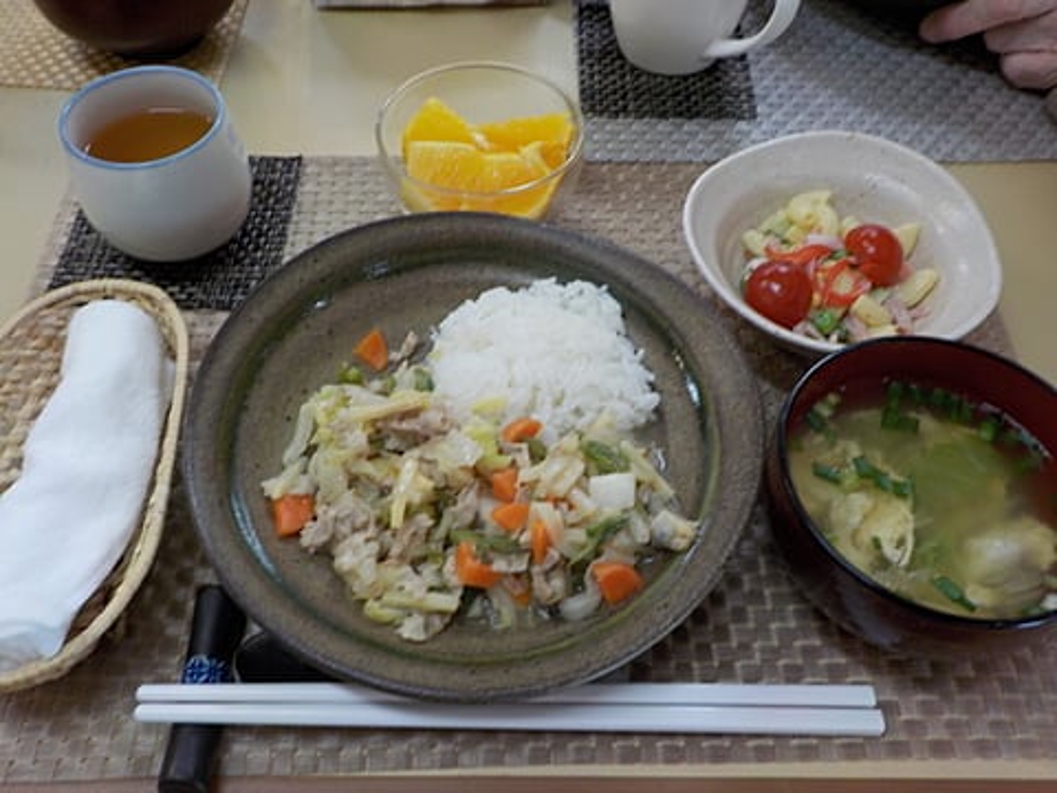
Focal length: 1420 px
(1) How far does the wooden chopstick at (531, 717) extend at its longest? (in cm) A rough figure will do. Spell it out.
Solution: Twenty-five centimetres
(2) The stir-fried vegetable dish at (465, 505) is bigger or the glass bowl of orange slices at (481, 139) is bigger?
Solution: The stir-fried vegetable dish
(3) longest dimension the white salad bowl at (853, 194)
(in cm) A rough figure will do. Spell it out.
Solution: Thirteen centimetres
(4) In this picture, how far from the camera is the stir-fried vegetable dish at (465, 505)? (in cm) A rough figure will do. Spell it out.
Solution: Fifty centimetres
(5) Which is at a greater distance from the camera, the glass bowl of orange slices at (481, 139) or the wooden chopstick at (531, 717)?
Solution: The glass bowl of orange slices
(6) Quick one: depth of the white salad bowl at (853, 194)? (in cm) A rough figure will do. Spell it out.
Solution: Sixty centimetres
